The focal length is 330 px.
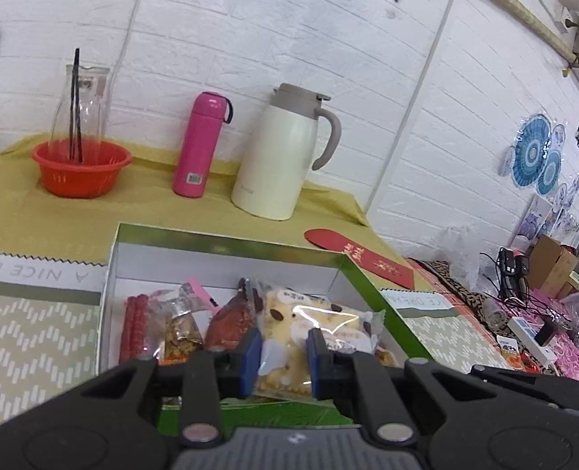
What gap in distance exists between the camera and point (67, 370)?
20.7 cm

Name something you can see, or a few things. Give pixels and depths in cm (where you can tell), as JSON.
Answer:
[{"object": "red envelope", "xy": [360, 256]}, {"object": "green snack box", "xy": [383, 311]}, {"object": "glass bottle", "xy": [90, 119]}, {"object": "cream thermos jug", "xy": [280, 155], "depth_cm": 60.8}, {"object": "pink flask", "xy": [198, 147], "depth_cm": 58.2}]

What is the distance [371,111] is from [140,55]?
1.753ft

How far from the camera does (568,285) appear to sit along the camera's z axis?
4.068ft

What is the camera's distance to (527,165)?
3.452 ft

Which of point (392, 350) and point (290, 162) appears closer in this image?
point (392, 350)

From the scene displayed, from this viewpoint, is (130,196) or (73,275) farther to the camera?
(130,196)

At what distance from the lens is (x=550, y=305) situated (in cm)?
104.4

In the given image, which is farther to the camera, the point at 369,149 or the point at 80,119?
the point at 369,149

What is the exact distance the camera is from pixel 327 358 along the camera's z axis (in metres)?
0.105

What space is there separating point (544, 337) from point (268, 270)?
2.650 feet

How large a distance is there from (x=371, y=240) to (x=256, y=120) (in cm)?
36.6

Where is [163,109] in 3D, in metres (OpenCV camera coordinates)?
(-0.250, -0.252, 0.594)

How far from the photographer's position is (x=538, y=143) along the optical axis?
102.0cm

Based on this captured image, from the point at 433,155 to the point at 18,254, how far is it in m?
0.966

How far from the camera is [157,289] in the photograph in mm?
340

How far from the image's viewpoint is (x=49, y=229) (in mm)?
359

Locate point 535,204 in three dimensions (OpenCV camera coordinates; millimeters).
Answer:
(1102, -154, 1191)
